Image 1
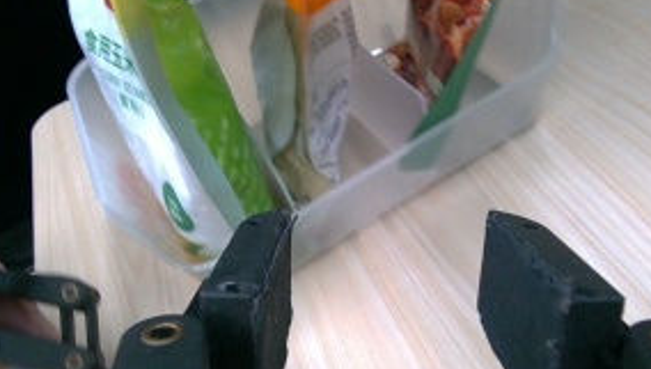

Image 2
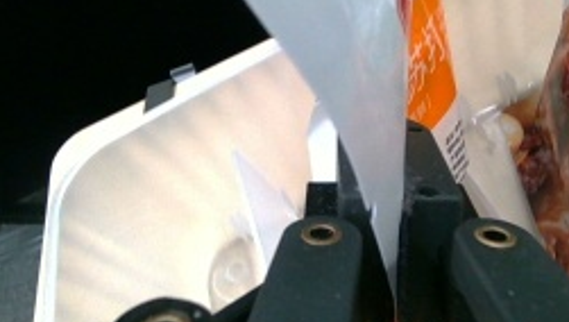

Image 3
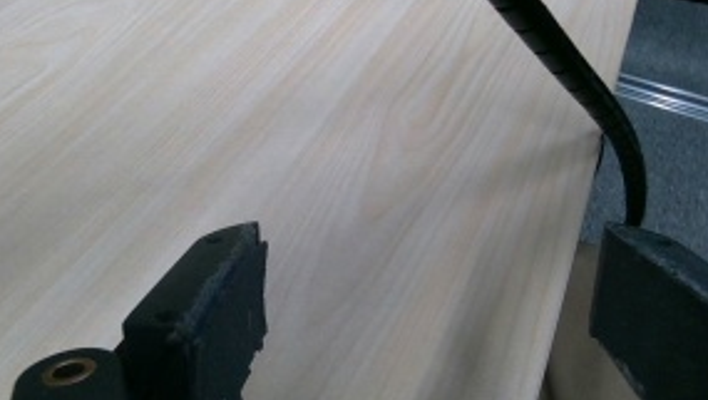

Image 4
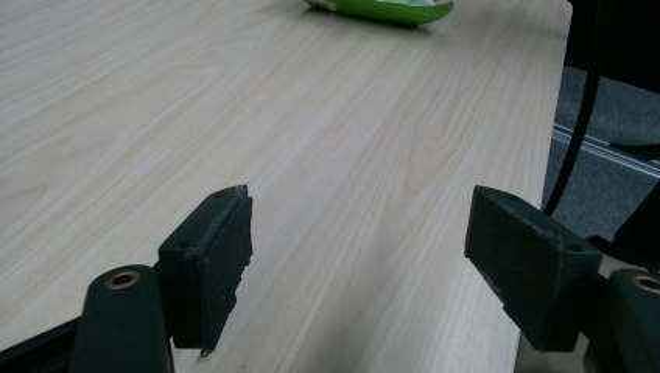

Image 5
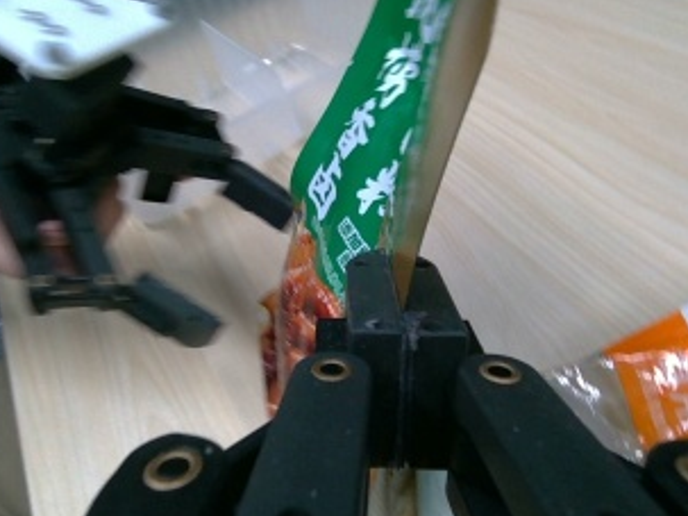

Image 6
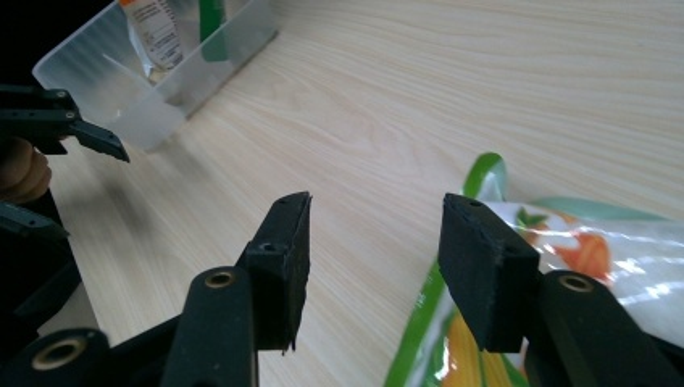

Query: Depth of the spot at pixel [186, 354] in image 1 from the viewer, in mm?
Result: It's roughly 63 mm from the lens.
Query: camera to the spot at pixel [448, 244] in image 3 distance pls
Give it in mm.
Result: Depth: 183 mm.
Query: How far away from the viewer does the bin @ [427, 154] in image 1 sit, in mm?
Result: Roughly 250 mm.
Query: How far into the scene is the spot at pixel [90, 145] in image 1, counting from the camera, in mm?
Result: Estimated at 247 mm.
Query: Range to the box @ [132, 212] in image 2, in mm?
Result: It's about 220 mm away.
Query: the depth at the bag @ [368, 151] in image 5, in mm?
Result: Its depth is about 136 mm.
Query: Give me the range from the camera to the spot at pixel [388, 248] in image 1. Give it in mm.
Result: Somewhere near 266 mm.
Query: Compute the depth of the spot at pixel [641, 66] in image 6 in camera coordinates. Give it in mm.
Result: 217 mm, roughly.
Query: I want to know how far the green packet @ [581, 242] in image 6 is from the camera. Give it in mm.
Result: The depth is 129 mm.
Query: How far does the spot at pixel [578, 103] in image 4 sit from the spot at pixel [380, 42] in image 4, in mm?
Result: roughly 1457 mm
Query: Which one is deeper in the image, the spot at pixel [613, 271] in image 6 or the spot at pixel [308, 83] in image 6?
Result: The spot at pixel [308, 83] in image 6 is deeper.
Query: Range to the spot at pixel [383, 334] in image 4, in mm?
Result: Maybe 144 mm.
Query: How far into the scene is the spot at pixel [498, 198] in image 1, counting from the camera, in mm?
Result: It's 267 mm away.
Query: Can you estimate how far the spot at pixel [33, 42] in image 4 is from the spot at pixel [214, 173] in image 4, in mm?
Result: About 193 mm, straight-line.
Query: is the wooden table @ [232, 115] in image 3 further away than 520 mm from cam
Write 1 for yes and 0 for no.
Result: 0
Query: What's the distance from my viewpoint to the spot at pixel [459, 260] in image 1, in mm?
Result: Maybe 250 mm.
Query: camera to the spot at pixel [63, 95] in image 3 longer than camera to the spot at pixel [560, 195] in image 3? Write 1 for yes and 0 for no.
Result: 1
